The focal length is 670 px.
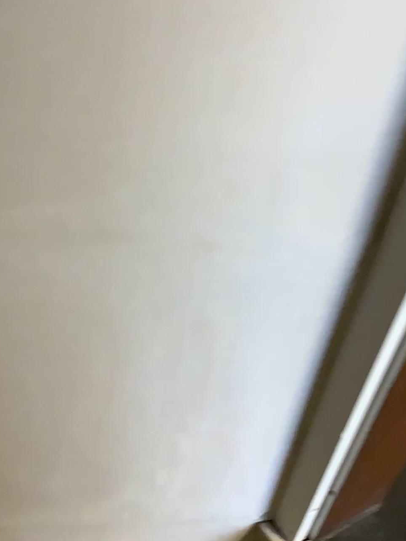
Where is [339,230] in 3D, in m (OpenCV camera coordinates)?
(0.11, -0.03, 0.56)

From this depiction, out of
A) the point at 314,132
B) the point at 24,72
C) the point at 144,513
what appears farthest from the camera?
the point at 144,513

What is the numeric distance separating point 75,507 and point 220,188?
1.71 feet

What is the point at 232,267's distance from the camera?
59 cm

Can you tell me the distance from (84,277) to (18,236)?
7 centimetres

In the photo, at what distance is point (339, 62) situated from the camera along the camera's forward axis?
46 centimetres

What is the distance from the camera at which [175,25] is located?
0.43 meters

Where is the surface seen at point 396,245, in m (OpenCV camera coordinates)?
(0.16, -0.02, 0.57)

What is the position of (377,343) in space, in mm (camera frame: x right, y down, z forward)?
(165, 68, 646)

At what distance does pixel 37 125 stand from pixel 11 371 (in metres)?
0.28

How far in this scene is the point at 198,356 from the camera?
0.67 metres

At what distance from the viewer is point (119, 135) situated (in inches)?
19.1

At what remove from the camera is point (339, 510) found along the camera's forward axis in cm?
92

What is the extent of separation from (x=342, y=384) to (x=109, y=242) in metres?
0.29

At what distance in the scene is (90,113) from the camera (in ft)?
1.54

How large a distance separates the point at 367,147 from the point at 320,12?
0.39 feet

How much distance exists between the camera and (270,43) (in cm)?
44

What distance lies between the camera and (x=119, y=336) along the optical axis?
643 mm

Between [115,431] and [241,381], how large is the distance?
0.16m

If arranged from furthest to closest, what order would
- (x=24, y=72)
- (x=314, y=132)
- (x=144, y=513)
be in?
(x=144, y=513) → (x=314, y=132) → (x=24, y=72)

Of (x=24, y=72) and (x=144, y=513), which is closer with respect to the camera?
(x=24, y=72)
